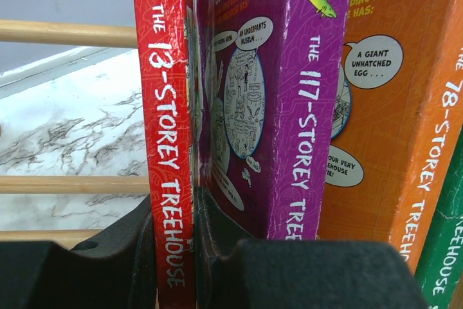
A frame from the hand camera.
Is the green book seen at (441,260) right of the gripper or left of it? right
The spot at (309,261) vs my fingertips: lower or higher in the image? lower
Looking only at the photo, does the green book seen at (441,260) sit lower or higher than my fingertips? lower
